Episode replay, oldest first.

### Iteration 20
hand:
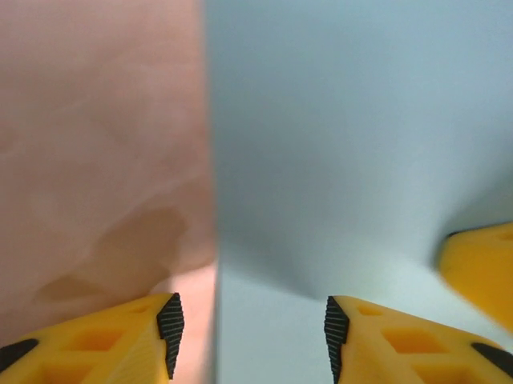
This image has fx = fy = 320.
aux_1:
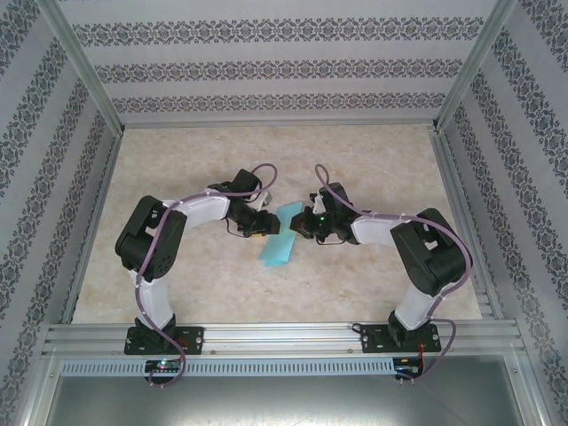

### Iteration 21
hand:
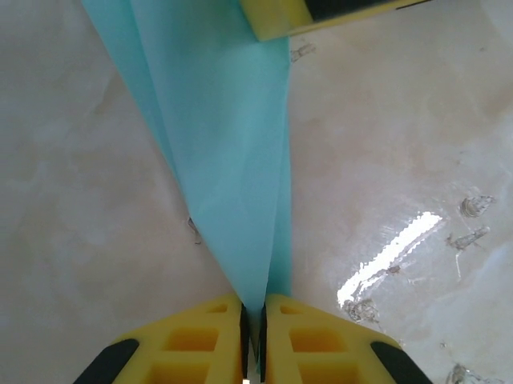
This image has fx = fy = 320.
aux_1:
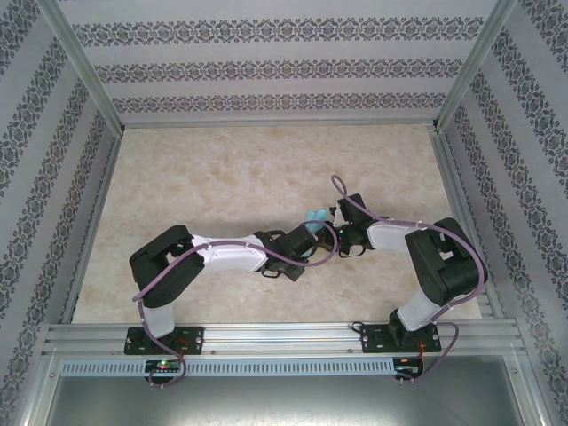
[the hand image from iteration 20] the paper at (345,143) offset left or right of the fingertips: right by 3 centimeters
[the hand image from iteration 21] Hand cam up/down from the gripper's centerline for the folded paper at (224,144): up
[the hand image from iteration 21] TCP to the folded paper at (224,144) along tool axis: 2 centimeters
